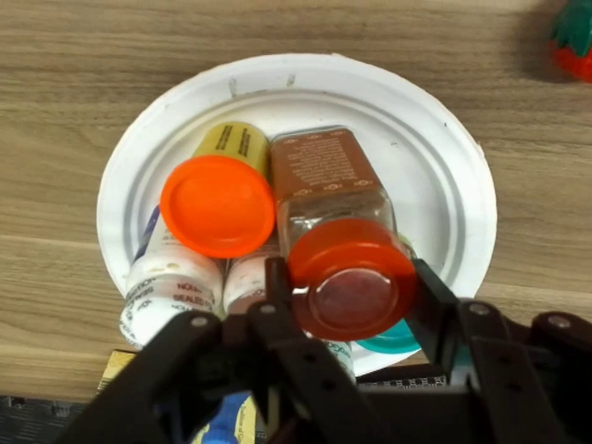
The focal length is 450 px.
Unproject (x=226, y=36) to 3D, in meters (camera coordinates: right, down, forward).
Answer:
(-0.032, -0.086, 0.208)

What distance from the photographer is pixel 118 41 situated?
0.209 meters

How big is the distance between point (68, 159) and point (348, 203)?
0.165 m

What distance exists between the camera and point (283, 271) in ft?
0.498

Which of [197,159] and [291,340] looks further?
[197,159]

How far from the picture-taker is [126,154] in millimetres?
214

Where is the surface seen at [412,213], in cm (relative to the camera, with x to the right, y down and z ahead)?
(6.5, -0.5, 25.9)

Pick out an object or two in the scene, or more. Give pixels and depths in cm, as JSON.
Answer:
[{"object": "white plate", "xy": [459, 160], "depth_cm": 22.4}, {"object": "reddish-brown bottle", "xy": [327, 163], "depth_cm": 18.8}]

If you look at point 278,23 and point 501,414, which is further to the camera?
point 278,23

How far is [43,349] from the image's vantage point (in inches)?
12.90

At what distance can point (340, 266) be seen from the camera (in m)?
0.144

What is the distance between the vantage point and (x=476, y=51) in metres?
0.214

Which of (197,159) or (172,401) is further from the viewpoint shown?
(197,159)

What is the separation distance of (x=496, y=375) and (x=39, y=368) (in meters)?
0.355

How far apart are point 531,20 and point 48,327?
34.4cm

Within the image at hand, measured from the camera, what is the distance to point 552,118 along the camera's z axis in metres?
0.232

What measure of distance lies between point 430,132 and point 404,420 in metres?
0.157

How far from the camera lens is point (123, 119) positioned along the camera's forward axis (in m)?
0.230
